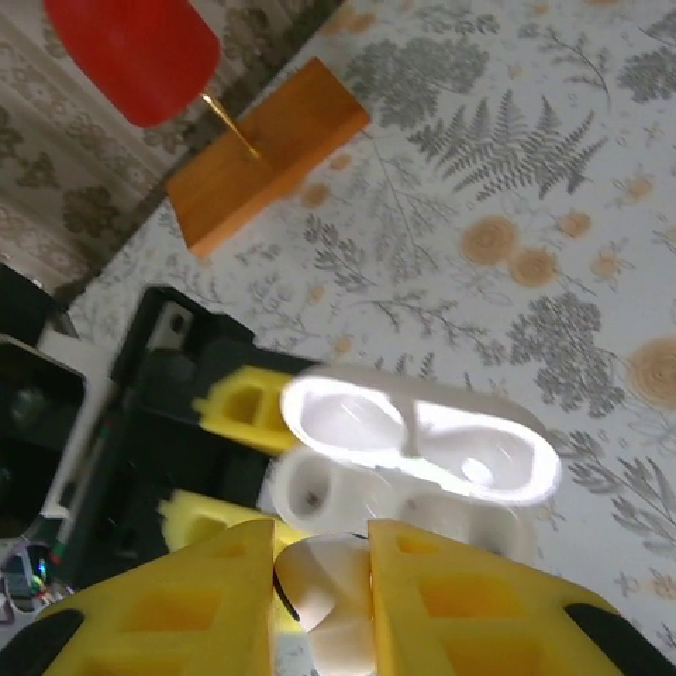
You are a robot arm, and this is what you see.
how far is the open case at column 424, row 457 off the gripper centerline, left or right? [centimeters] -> Right: 2.3 centimeters.
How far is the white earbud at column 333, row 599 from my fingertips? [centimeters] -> ~1.2 centimeters.
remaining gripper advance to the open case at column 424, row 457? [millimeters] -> ~27 millimeters.
